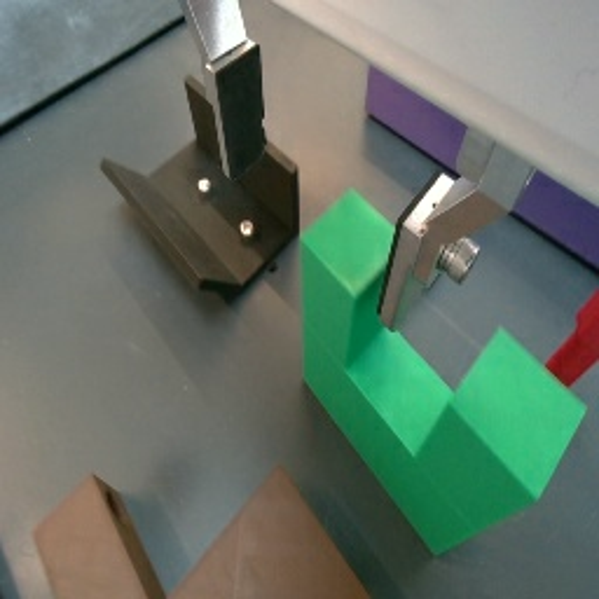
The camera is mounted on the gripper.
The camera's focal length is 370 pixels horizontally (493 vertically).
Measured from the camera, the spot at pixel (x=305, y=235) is 0.145 m away.
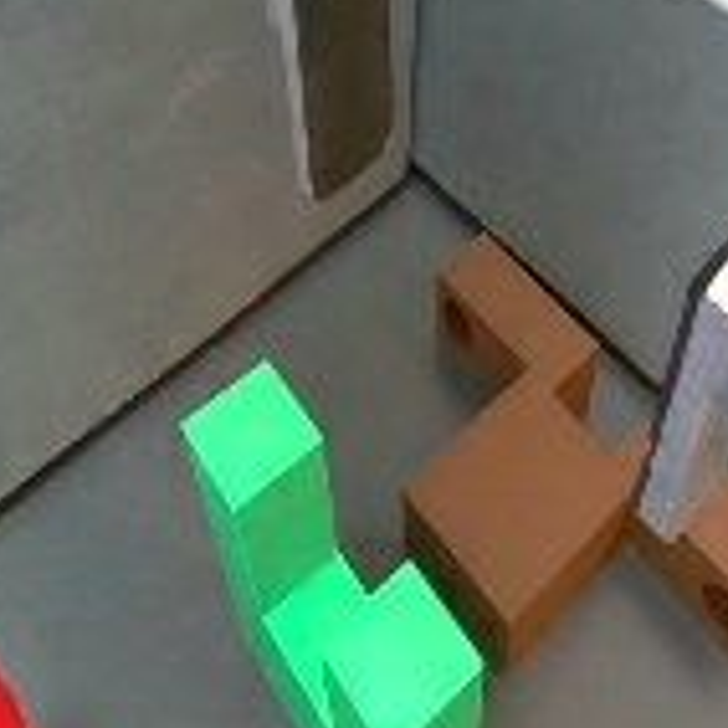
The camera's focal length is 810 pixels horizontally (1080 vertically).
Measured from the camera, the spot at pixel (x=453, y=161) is 0.423 m away.
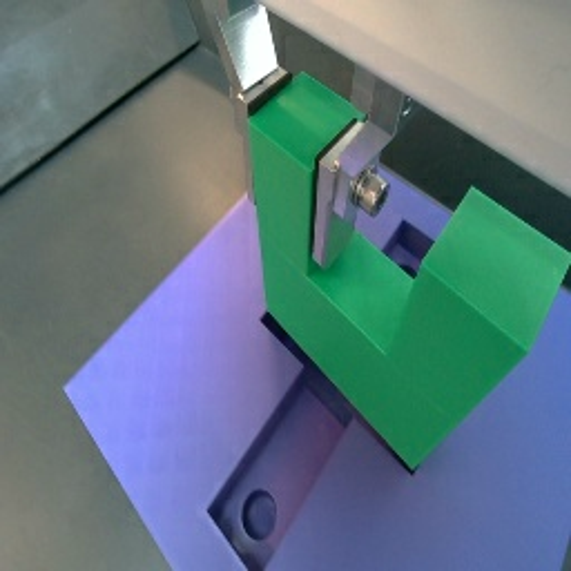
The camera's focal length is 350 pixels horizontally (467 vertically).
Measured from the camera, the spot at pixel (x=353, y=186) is 0.113 m away.
